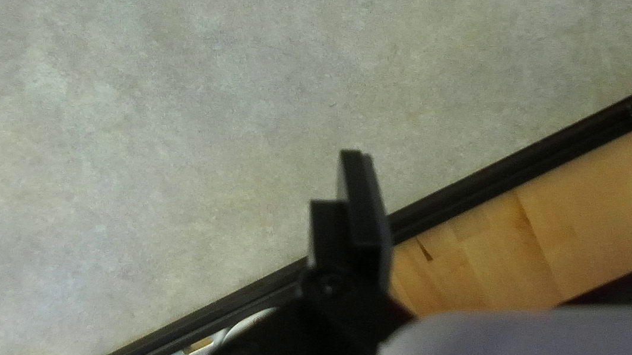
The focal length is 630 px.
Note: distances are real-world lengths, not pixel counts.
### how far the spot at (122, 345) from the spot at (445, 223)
distance from the spot at (122, 345) to the spot at (445, 223) is roughly 0.274 meters

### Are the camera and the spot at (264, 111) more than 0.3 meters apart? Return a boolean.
true

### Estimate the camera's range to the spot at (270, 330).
By my estimate, the spot at (270, 330) is 0.104 meters from the camera.

